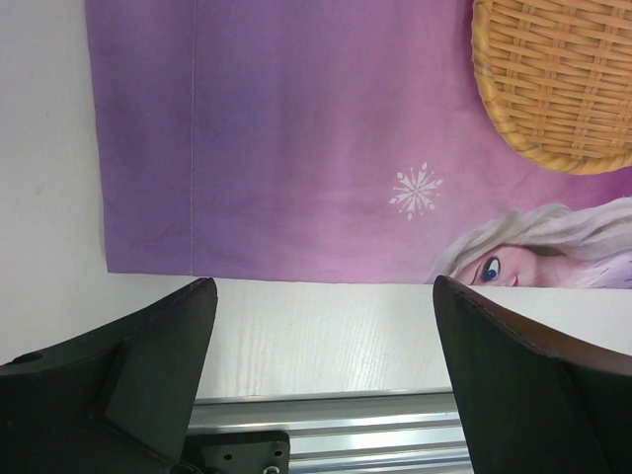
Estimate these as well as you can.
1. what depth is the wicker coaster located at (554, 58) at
~21.3cm
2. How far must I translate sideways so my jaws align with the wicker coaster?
Right 12.8cm
